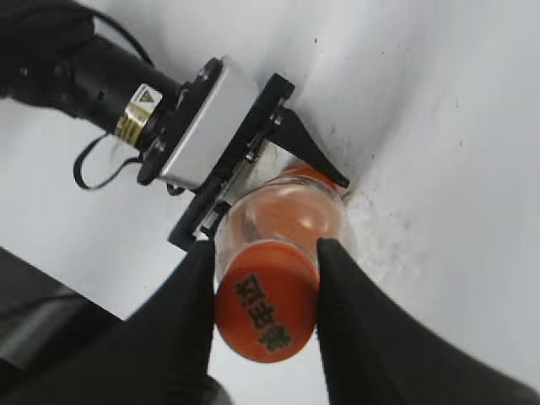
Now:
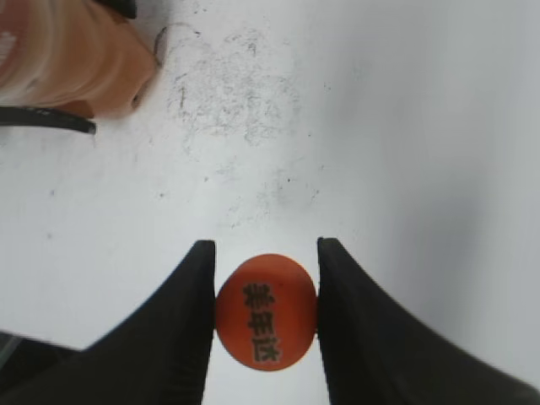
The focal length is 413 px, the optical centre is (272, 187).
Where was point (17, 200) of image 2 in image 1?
hidden
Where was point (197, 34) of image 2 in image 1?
[369, 206]
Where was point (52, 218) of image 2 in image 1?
hidden
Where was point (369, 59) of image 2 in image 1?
[482, 263]
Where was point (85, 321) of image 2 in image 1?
[227, 363]
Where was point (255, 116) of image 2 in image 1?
[390, 271]
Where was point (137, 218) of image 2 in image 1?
hidden
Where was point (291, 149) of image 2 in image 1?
[408, 301]
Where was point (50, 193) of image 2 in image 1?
hidden
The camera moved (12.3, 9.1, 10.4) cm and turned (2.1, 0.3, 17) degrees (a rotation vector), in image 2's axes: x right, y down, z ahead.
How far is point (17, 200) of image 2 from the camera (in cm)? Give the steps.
Same point in image 1: hidden, so can't triangulate
Depth by eye ≈ 25.7 cm
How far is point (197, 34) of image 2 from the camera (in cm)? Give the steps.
Same point in image 1: (369, 206)
Lens distortion: small
With the camera's turn undone = (369, 206) rotated by (-2.1, -0.3, -17) degrees = (370, 192)
Parallax in x = 370 − 197 = 173 px
Pixels from centre = 370 − 272 = 98 px
Depth = (focal length × move right − pixels from centre × move ahead) / parallax = (413 × 12.3 − 98 × 10.4) / 173 = (5079.9 − 1019.2) / 173 = 4060.7 / 173 = 23.5 cm
